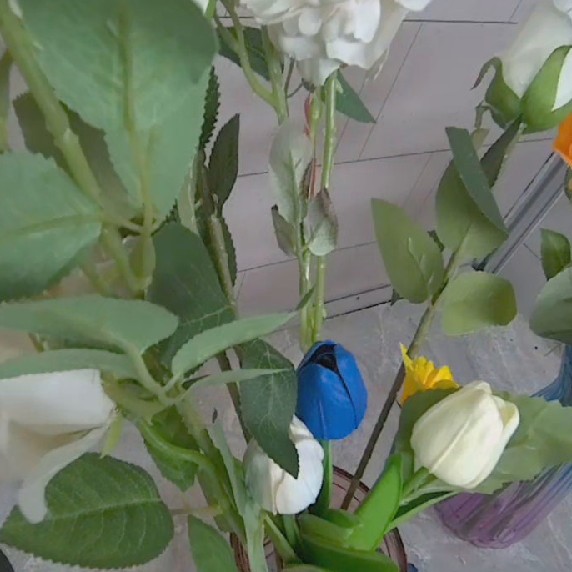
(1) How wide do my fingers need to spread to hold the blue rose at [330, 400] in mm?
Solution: 29
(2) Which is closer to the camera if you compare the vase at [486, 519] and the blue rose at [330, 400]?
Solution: blue rose
